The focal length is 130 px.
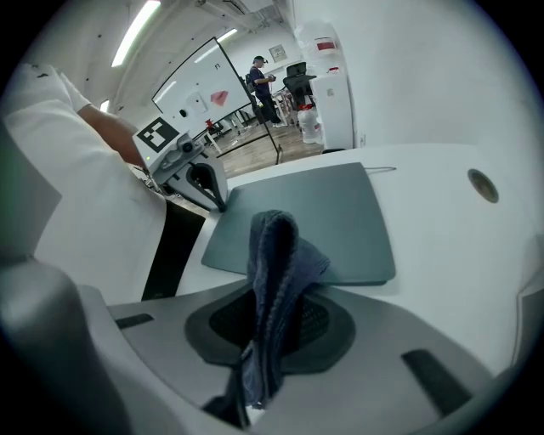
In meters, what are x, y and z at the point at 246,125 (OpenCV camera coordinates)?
(-0.782, -2.636, 3.293)

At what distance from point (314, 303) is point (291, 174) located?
16.6 cm

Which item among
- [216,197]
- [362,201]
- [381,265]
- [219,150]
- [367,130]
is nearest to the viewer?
[381,265]

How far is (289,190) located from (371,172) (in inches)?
4.52

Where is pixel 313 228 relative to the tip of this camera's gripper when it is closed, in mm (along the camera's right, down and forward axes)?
(47, -40, 18)

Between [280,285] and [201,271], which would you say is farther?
[201,271]

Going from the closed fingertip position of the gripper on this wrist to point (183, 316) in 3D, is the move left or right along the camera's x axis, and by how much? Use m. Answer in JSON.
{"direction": "left", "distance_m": 0.036}

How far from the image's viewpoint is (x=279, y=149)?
1694 mm

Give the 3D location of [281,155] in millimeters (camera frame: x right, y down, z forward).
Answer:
(127, -847, 1716)

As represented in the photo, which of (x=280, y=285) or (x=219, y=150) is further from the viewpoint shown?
(x=219, y=150)

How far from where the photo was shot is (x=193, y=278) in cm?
16.5

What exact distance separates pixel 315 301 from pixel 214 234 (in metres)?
0.16

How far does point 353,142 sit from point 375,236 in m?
1.34

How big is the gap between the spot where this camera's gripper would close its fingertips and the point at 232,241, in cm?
7.2

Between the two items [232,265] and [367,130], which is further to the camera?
[367,130]

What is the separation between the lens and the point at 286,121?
7.377ft

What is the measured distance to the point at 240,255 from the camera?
0.467 feet

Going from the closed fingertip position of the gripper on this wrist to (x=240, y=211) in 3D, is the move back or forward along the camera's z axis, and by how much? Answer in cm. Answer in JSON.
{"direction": "forward", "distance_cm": 8.0}

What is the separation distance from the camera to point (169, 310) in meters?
0.05

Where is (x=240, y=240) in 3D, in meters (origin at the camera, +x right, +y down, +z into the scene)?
(-0.041, 0.032, 0.155)

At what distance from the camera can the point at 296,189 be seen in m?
0.17

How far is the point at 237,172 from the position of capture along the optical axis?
6.255ft

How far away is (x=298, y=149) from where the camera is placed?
164.3 centimetres

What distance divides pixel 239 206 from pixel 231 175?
1.94 m

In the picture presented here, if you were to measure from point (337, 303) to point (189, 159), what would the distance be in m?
0.27

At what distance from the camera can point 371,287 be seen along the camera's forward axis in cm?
7.7

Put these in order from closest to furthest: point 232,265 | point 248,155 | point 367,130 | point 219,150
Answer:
point 232,265, point 367,130, point 248,155, point 219,150
